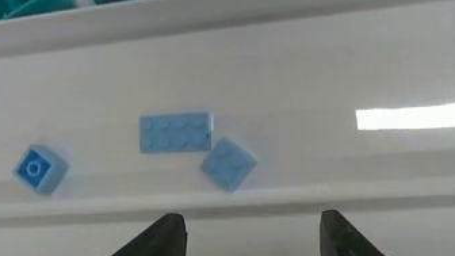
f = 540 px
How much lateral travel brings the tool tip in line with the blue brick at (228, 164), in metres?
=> Left 0.012 metres
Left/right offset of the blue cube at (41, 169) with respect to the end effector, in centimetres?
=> Left 9.4 centimetres
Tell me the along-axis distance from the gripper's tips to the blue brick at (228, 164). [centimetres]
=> 5.4 centimetres
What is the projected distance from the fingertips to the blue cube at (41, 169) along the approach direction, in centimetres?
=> 6.3 centimetres
